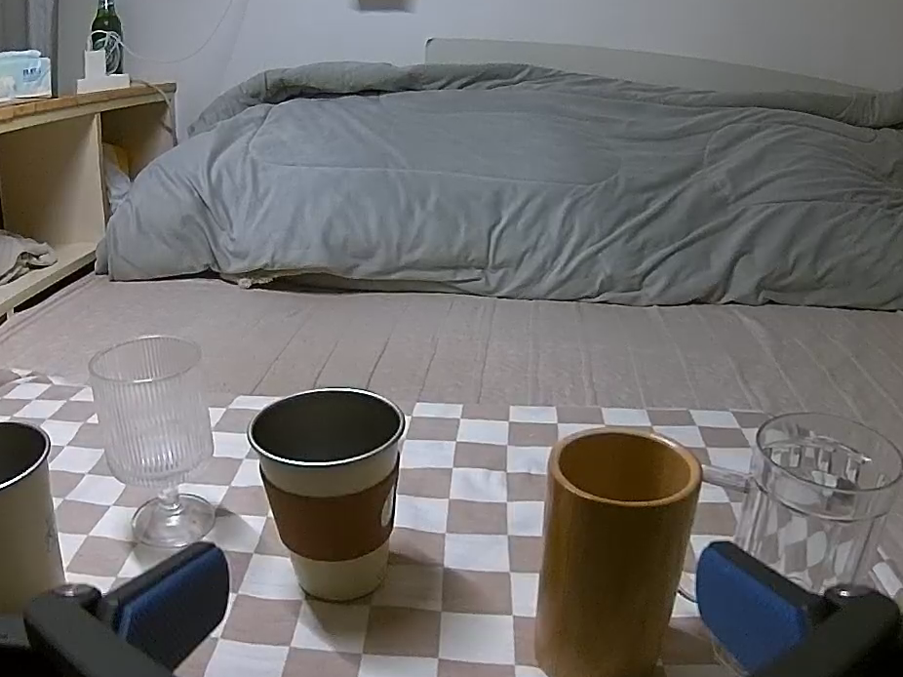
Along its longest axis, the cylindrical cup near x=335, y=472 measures 11.7cm.
